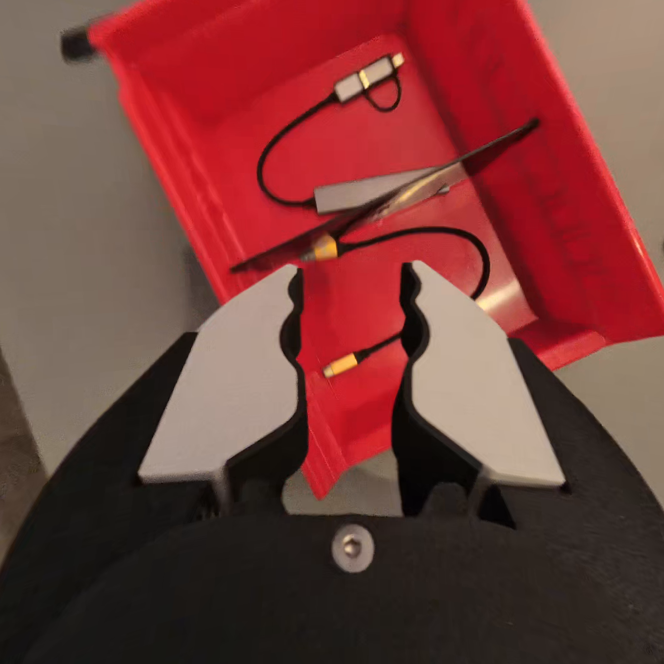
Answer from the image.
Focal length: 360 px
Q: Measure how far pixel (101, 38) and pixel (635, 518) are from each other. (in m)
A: 0.281 m
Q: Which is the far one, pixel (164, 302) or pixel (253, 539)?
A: pixel (164, 302)
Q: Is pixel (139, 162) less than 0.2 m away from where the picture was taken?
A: no
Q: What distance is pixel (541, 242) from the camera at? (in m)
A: 0.244 m
